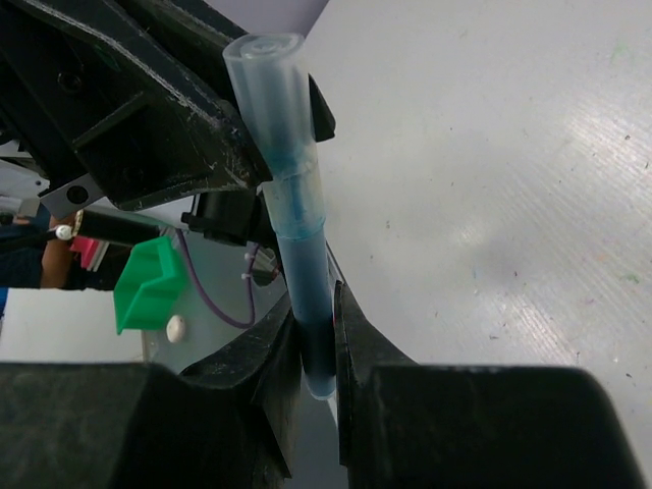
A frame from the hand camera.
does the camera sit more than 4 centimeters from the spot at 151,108 yes
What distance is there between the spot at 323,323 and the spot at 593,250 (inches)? approximately 10.3 inches
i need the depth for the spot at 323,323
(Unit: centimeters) approximately 11.2 centimeters
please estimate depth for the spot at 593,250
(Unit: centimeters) approximately 28.9 centimeters
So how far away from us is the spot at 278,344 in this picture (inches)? approximately 3.5 inches
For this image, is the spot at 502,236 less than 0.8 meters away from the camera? yes
